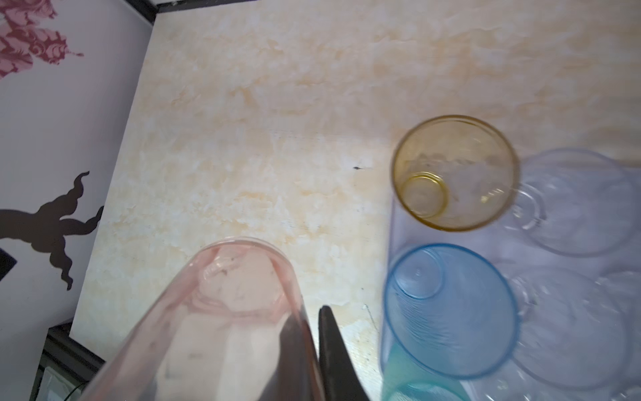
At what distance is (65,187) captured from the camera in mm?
486

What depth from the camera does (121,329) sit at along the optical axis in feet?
1.399

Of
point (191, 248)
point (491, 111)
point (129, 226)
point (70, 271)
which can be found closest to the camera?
point (491, 111)

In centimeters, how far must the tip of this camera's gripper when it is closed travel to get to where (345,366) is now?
3.3

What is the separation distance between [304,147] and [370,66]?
0.513 feet

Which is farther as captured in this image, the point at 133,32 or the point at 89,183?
the point at 133,32

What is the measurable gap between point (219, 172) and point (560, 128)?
1.590 ft

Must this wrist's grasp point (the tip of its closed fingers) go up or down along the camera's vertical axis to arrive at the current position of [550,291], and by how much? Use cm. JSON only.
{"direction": "down", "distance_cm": 5.2}

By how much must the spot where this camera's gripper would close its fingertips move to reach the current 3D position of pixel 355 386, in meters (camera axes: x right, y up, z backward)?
(0.012, 0.003, 0.037)

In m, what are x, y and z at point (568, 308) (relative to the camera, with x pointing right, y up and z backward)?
(0.272, -0.117, -0.238)

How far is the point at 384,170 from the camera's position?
0.320m

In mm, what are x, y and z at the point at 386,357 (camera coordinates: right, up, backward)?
(94, -195, -280)

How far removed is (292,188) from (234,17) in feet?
1.189

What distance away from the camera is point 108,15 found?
1.664ft

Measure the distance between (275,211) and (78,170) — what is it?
0.487 meters

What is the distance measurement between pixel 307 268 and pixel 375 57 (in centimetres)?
32.0

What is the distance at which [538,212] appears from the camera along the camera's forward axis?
0.257 m

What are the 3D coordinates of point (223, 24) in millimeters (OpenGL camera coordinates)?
(-180, 319, -463)

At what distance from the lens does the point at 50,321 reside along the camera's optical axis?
0.495 meters

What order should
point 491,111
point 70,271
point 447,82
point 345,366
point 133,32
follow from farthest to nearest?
point 133,32, point 70,271, point 447,82, point 491,111, point 345,366

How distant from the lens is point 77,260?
0.522 meters

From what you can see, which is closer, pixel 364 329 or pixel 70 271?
pixel 364 329

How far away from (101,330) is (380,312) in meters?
0.536

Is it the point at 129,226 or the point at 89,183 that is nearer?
the point at 129,226

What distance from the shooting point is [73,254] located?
514 mm

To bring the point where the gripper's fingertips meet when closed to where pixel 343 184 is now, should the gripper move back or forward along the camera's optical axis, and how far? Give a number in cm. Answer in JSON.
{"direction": "forward", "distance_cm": 24.1}

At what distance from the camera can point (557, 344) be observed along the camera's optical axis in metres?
0.237
